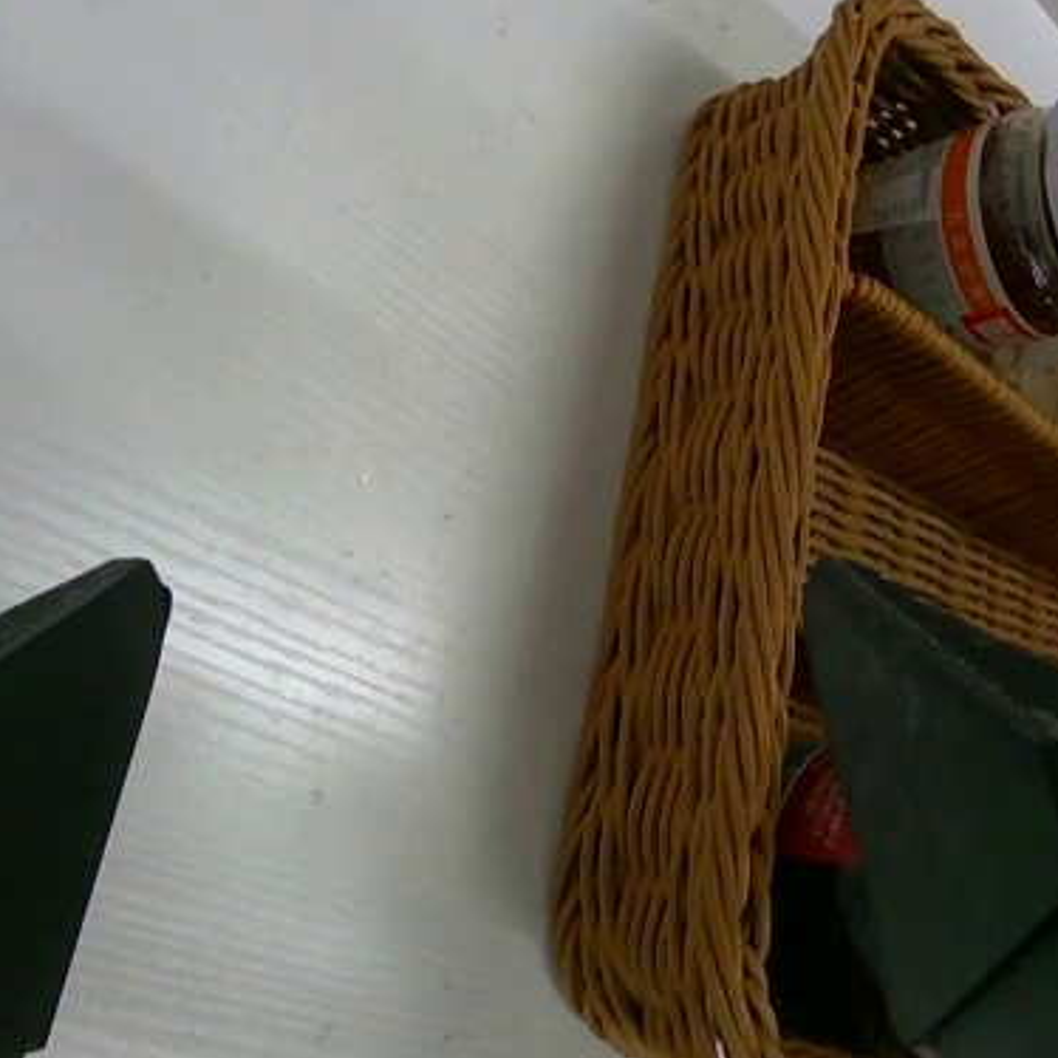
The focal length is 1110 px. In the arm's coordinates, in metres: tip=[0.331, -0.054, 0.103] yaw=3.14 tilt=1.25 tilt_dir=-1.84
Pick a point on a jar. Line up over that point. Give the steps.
Jar: pixel (1033, 227)
Where the gripper would land: (210, 647)
Gap right in the picture ≈ 0.167 m
Gap up in the picture ≈ 0.105 m
Picture right, in the arm's axes = (cos(yaw), sin(yaw)) = (cos(3.14), sin(3.14)) = (-1.000, 0.002)
Picture up, in the arm's axes = (-sin(yaw), cos(yaw)) = (-0.002, -1.000)
Move = gap right × picture right + gap up × picture up = 0.167 × (-1.000, 0.002) + 0.105 × (-0.002, -1.000) = (-0.167, -0.105) m
Goal = tip + move = (0.331, -0.054) + (-0.167, -0.105) = (0.164, -0.159) m
Distance to move = √((-0.167)² + (-0.105)²) = 0.197 m
Lined up already (within 0.02 m)? 0.197 ≥ 0.02, so no
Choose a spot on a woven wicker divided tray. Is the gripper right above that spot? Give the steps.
Woven wicker divided tray: pixel (813, 420)
Where the gripper would land: (210, 647)
Gap right in the picture ≈ 0.112 m
Gap up in the picture ≈ 0.052 m
Picture right, in the arm's axes = (cos(yaw), sin(yaw)) = (cos(3.14), sin(3.14)) = (-1.000, 0.002)
Picture up, in the arm's axes = (-sin(yaw), cos(yaw)) = (-0.002, -1.000)
Move = gap right × picture right + gap up × picture up = 0.112 × (-1.000, 0.002) + 0.052 × (-0.002, -1.000) = (-0.112, -0.052) m
Goal = tip + move = (0.331, -0.054) + (-0.112, -0.052) = (0.219, -0.106) m
Distance to move = √((-0.112)² + (-0.052)²) = 0.123 m
Lined up (within 0.02 m)? 0.123 ≥ 0.02, so no
